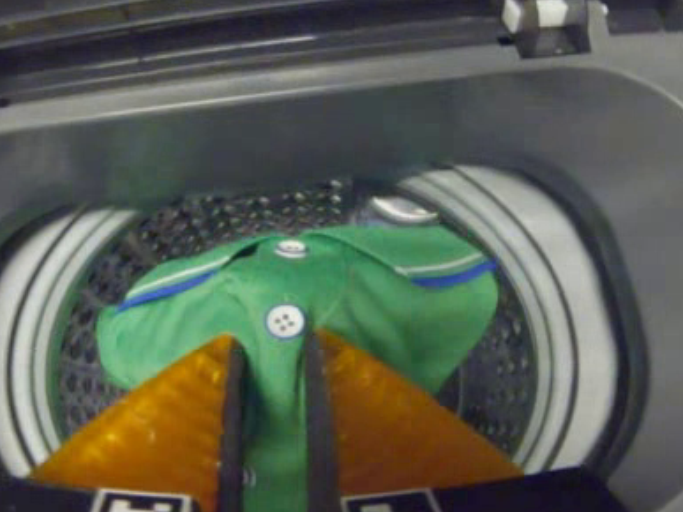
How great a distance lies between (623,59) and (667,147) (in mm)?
43

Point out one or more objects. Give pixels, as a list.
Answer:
- perforated drum wall (138, 251)
- shirt (378, 304)

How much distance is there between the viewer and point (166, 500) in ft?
0.26

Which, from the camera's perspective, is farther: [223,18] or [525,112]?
[525,112]

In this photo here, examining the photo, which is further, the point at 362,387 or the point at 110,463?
the point at 362,387

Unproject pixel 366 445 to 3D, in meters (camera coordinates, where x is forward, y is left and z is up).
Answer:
(0.106, -0.006, -0.044)

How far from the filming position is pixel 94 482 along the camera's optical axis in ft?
0.29

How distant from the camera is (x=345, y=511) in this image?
0.263ft

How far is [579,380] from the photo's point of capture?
0.23m

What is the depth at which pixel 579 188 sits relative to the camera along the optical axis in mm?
242

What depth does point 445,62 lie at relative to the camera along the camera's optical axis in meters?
0.19

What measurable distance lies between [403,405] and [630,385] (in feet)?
0.48

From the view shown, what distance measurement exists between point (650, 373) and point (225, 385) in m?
0.18

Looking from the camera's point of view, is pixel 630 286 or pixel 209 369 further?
pixel 630 286

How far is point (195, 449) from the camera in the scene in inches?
4.03

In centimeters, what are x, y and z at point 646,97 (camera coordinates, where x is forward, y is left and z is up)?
(18.5, -11.8, 6.0)

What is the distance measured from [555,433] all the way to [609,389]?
0.101 feet

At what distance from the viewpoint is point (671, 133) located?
0.19 m
